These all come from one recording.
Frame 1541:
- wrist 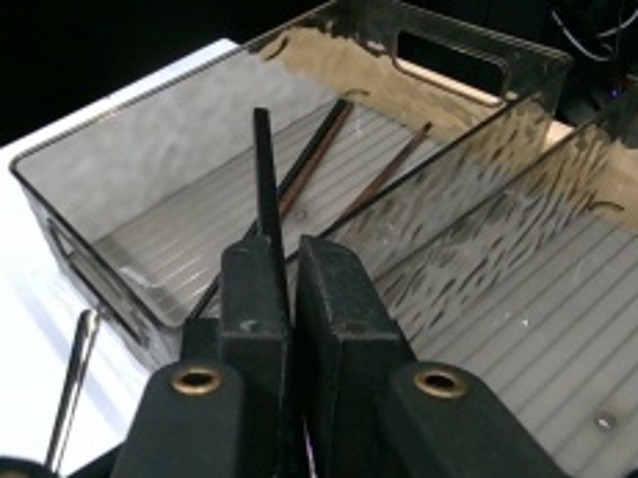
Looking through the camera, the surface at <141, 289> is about 32.4 centimeters away.
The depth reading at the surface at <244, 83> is 38.0 centimeters.
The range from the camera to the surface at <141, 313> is 21.9 centimeters.
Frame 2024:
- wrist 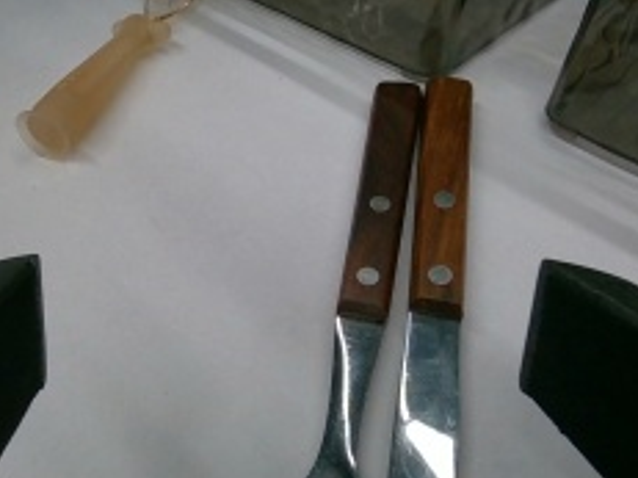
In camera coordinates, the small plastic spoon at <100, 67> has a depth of 21.6 centimeters.
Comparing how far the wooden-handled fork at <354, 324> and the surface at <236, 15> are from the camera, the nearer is the wooden-handled fork at <354, 324>.
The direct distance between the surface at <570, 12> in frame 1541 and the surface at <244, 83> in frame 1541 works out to 129.4 centimeters.
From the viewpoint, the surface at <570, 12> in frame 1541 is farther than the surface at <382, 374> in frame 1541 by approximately 137.4 centimeters.
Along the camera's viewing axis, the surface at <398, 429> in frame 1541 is 6.8 centimeters out.
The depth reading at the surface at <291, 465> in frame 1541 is 8.5 centimeters.
